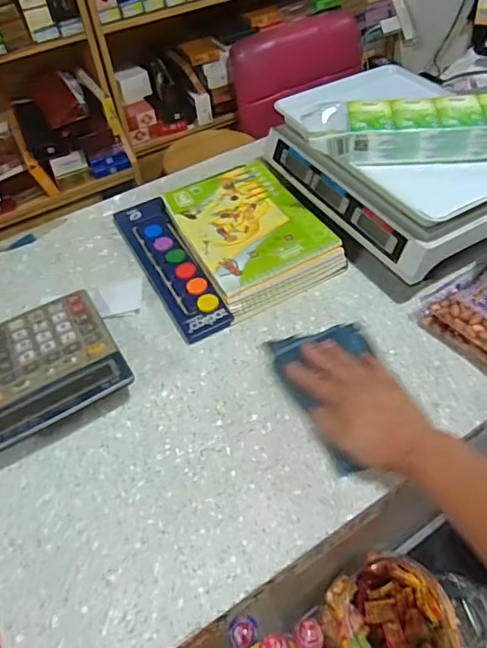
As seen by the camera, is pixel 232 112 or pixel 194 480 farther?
pixel 232 112

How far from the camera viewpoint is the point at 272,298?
2.122 feet

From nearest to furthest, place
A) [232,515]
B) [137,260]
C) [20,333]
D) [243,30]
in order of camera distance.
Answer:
[232,515] → [20,333] → [137,260] → [243,30]

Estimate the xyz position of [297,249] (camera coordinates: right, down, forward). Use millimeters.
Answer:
(69, -97, 663)

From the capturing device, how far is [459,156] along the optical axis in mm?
612

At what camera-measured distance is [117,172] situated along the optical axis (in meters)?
1.489

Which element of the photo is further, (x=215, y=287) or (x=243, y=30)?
(x=243, y=30)

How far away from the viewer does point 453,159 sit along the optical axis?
2.022 ft

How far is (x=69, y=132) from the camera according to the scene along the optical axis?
130.5 cm

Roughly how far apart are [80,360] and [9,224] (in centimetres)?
97.4

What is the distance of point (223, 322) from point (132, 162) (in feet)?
3.332

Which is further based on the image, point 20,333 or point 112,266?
point 112,266

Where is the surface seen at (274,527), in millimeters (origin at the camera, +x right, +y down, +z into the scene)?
(28, 179, 490)

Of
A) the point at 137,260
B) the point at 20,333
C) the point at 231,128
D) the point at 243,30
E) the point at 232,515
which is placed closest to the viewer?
the point at 232,515

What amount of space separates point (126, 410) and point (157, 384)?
0.143ft

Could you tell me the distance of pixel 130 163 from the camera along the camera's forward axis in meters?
1.486

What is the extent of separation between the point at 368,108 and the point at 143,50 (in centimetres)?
116.7

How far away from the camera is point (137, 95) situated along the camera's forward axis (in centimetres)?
153.5

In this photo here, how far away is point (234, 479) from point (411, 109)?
47.1cm

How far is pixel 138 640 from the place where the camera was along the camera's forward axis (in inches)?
17.58

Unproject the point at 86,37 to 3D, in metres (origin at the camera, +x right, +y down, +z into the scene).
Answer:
(-0.405, -0.741, 1.283)

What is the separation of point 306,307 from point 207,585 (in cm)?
31.8

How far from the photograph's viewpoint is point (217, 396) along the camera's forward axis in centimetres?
58.0
